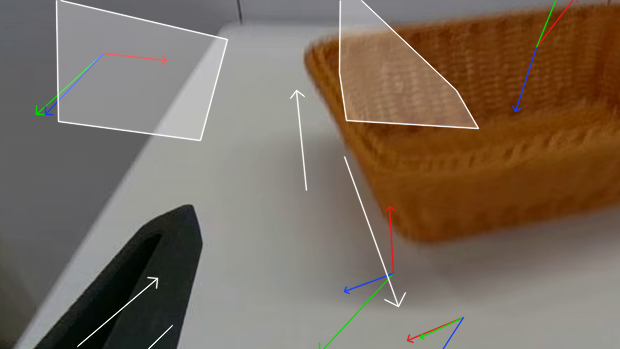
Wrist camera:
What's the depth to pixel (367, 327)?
15.2 inches
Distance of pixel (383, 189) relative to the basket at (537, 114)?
9.4 inches
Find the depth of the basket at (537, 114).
22.7 inches
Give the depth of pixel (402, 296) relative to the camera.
16.0 inches
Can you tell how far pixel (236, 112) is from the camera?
23.8 inches
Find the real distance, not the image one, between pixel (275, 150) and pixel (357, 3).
10.4 inches
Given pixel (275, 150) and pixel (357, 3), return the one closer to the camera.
pixel (275, 150)
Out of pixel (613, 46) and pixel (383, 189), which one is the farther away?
pixel (613, 46)
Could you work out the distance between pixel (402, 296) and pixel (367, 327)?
1.3 inches
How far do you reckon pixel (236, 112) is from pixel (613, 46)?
13.0 inches
